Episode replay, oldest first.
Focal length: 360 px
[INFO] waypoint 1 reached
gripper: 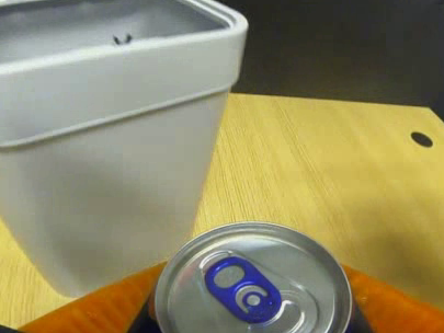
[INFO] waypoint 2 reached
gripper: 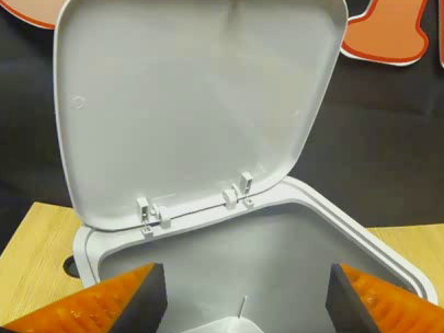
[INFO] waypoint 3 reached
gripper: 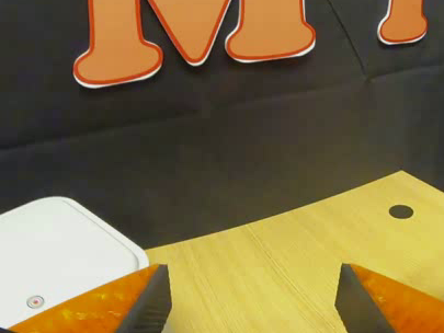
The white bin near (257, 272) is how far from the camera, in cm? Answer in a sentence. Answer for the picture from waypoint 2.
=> I'd estimate 40.7 centimeters.
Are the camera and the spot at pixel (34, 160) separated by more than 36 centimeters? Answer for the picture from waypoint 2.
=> Yes.
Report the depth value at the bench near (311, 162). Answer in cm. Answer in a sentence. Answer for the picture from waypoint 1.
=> It's 56.6 centimeters away.
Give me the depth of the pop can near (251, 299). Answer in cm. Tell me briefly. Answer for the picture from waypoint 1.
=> Roughly 11.3 centimeters from the viewpoint.
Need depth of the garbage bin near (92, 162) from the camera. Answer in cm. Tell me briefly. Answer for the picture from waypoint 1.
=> Depth: 21.2 centimeters.
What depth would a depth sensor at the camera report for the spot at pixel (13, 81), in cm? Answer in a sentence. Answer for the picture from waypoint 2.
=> The spot at pixel (13, 81) sits about 39.9 centimeters away.
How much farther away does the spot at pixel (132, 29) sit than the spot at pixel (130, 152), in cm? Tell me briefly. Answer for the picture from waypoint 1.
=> About 12.9 centimeters further away.
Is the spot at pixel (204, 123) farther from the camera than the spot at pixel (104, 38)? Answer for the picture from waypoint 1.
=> No.
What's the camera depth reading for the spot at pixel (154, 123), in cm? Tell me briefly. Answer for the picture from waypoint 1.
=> Depth: 22.0 centimeters.
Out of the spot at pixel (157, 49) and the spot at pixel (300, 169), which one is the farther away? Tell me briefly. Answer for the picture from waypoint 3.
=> The spot at pixel (300, 169), I'd say.
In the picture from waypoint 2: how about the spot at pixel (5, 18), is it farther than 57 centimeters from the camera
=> No.
